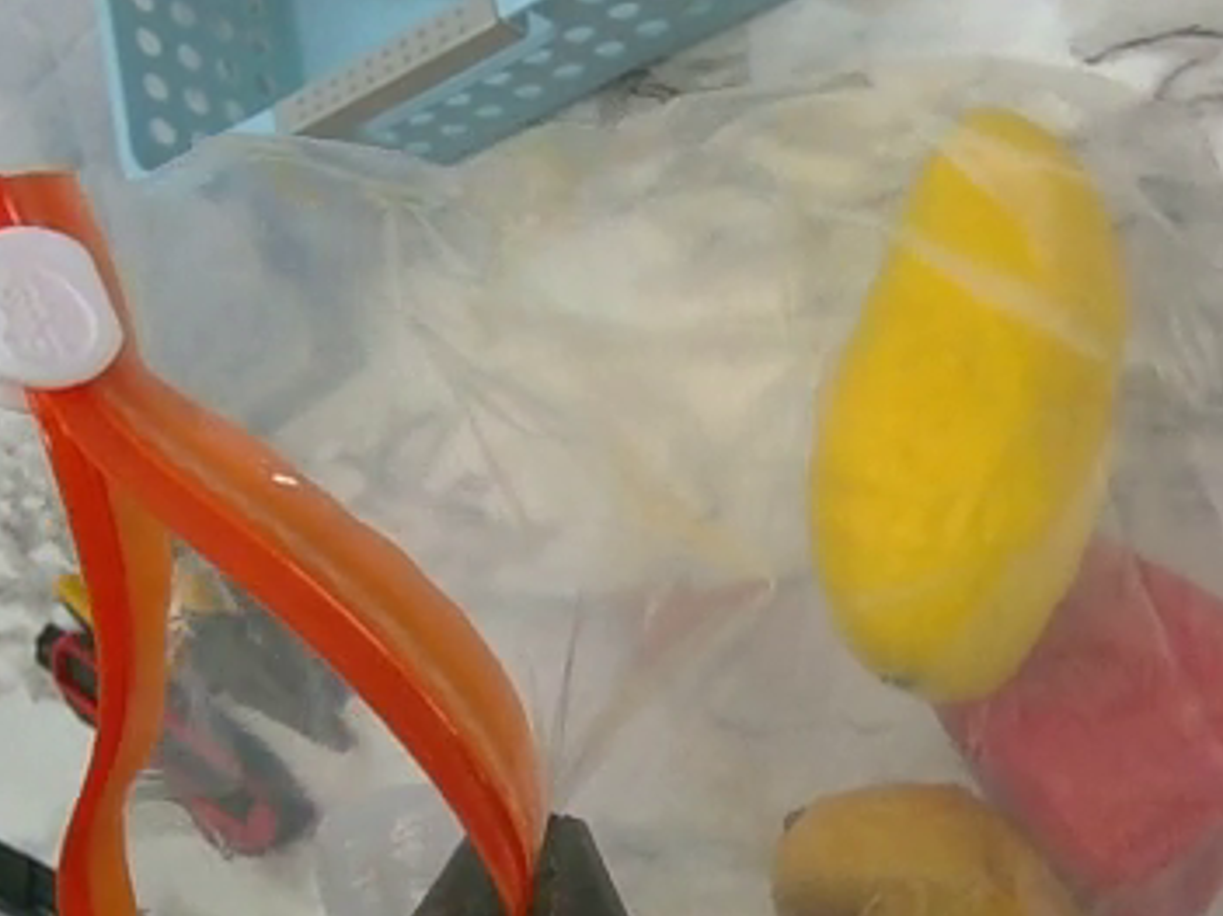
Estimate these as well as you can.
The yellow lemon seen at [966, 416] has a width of 5 cm.
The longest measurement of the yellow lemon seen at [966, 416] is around 11 cm.
